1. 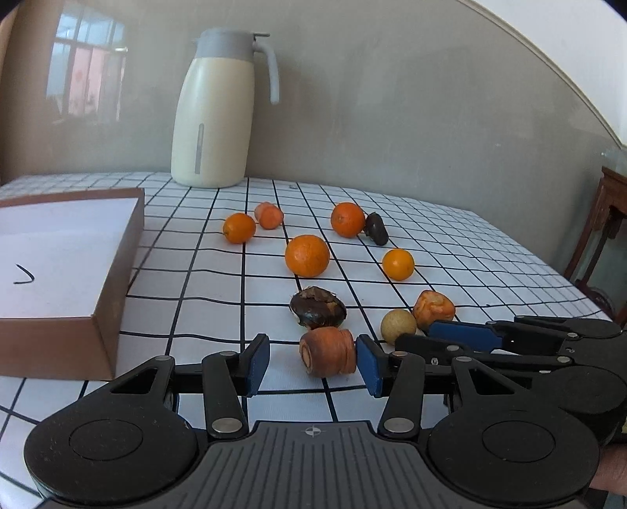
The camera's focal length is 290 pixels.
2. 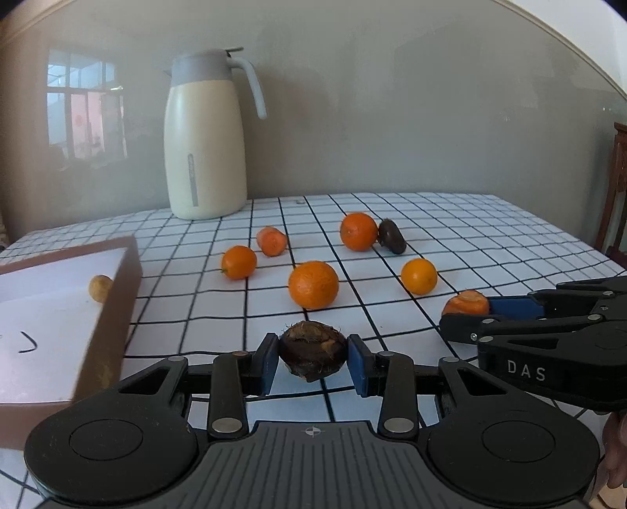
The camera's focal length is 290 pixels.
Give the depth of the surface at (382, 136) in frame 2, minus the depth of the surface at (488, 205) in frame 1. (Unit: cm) -17.6
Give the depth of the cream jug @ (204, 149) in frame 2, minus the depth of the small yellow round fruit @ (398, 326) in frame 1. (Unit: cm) 18.8
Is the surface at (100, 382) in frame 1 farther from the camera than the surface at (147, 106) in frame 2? No
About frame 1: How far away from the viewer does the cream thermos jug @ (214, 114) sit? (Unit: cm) 38.9
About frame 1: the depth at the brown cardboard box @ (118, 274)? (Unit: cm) 16.7
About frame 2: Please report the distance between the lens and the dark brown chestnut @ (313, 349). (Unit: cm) 13.5
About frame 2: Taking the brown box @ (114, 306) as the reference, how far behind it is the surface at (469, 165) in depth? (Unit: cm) 41.8
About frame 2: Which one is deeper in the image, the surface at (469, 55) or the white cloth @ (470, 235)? surface at (469, 55)
